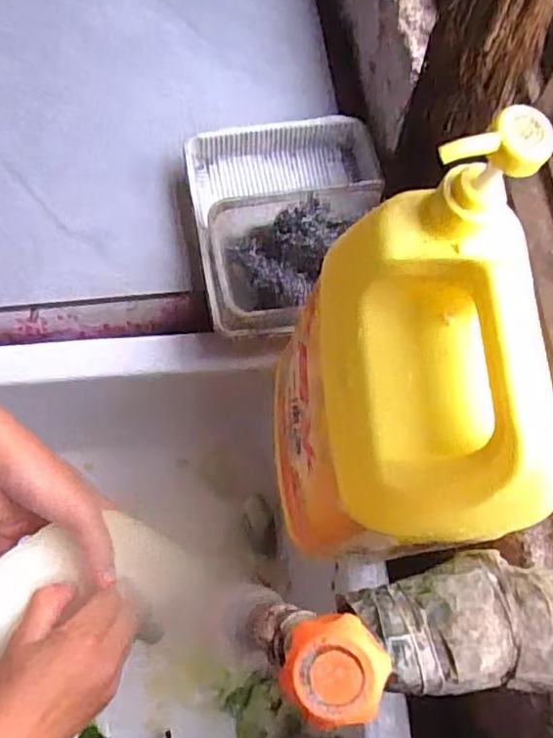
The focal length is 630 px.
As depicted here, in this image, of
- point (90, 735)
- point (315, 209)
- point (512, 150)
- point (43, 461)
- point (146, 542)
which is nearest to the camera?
point (512, 150)

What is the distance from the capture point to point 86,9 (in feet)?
2.420

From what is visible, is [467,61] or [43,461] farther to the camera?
[43,461]

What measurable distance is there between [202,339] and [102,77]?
33.0cm

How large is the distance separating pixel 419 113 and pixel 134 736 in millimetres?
613

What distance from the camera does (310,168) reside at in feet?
2.147

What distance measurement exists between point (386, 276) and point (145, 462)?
0.435m

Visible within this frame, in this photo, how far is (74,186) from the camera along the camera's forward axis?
2.055 ft

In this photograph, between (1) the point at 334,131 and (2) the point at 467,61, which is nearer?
(2) the point at 467,61

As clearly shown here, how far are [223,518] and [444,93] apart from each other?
0.491 meters

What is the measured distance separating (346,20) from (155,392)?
44.9 centimetres

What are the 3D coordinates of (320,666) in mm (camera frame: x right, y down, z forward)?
(18, 117, 241)

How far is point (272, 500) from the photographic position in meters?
0.698

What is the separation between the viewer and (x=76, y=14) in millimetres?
723

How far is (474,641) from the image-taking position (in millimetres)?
274

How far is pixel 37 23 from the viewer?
2.300 feet

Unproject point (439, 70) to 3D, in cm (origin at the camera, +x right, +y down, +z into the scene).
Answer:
(9.3, -17.0, 37.3)

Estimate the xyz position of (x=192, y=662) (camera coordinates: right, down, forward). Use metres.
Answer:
(-0.086, 0.303, 0.627)

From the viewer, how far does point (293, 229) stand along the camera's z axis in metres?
0.536

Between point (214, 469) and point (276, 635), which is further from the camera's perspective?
point (214, 469)

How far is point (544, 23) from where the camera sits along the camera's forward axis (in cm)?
34.9

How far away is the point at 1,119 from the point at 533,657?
66.3 centimetres

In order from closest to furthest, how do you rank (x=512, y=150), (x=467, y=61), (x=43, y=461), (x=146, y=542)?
(x=512, y=150) < (x=467, y=61) < (x=43, y=461) < (x=146, y=542)
